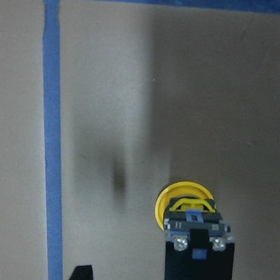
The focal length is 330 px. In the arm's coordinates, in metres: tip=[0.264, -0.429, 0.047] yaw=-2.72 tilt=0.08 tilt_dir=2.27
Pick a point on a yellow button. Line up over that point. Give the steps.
Yellow button: pixel (185, 203)
Going straight down, the gripper lands at: (190, 270)
Gap right in the image ≈ 0.000 m
Gap up in the image ≈ 0.024 m
Image right, in the arm's axes = (cos(yaw), sin(yaw)) = (cos(-2.72), sin(-2.72)) = (-0.912, -0.409)
Image up, in the arm's axes = (-sin(yaw), cos(yaw)) = (0.409, -0.912)
Move = gap right * image right + gap up * image up = 0.000 * (-0.912, -0.409) + 0.024 * (0.409, -0.912) = (0.010, -0.022) m
Goal = tip + move = (0.264, -0.429) + (0.010, -0.022) = (0.274, -0.451) m
Length of the move = sqrt(0.010^2 + (-0.022)^2) = 0.024 m
Lined up already (within 0.02 m)? 0.024 >= 0.02, so no
